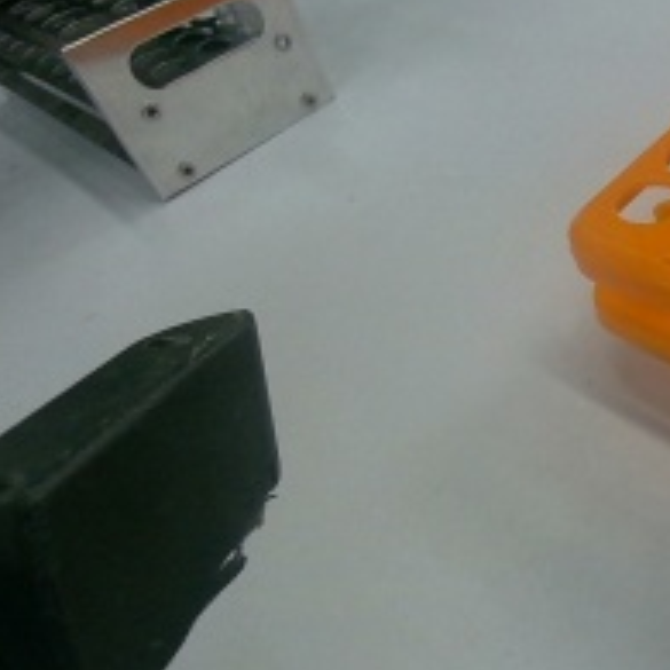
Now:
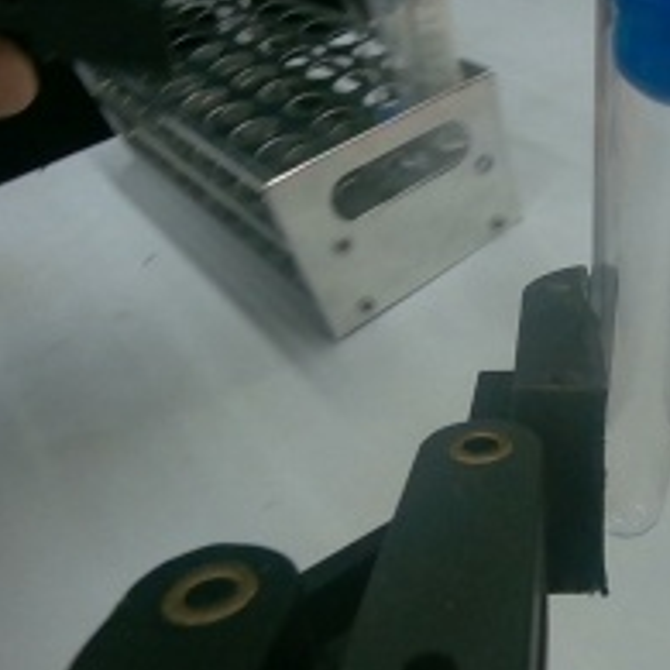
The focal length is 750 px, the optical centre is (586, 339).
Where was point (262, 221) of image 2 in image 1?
[81, 98]
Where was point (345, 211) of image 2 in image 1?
[148, 79]
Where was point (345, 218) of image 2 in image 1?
[149, 86]
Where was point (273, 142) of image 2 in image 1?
[75, 23]
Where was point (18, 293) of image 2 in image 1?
out of view
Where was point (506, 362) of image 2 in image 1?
[301, 197]
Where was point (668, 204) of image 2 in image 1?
out of view
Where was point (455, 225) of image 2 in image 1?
[264, 98]
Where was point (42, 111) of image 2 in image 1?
out of view
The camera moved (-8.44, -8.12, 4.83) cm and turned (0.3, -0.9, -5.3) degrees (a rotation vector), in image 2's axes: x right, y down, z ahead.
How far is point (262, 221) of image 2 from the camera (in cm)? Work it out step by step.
Same point in image 1: (81, 98)
Lens distortion: small
Without the rotation = (81, 98) rotated by (-0.3, 0.9, 5.3) degrees = (123, 60)
Shift in y = 60 - 221 = -161 px
Pixels from centre = 60 - 339 = -279 px
Depth = (focal length * move down - pixels from centre * move ahead) / shift = (750 * (-8.12) - (-279) * 4.83) / (-161) = (-6090 - (-1347.57)) / (-161) = -4742.43 / (-161) = 29.5 cm
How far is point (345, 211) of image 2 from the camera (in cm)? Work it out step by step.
Same point in image 1: (148, 79)
Lens distortion: small
Without the rotation = (148, 79) rotated by (-0.3, 0.9, 5.3) degrees = (190, 47)
Shift in y = 47 - 211 = -164 px
Pixels from centre = 47 - 339 = -292 px
Depth = (focal length * move down - pixels from centre * move ahead) / shift = (750 * (-8.12) - (-292) * 4.83) / (-164) = (-6090 - (-1410.36)) / (-164) = -4679.64 / (-164) = 28.5 cm
